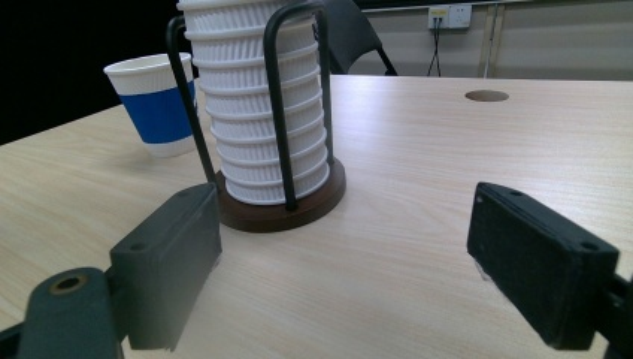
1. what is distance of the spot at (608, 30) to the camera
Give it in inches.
47.8 inches.
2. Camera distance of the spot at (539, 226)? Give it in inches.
2.8 inches.
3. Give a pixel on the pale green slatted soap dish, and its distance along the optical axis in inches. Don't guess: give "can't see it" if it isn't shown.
can't see it
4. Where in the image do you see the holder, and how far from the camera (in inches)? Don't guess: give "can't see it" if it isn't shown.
(282, 213), 8.3 inches
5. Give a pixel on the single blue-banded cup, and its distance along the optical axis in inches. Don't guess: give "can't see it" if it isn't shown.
(153, 103), 11.9 inches
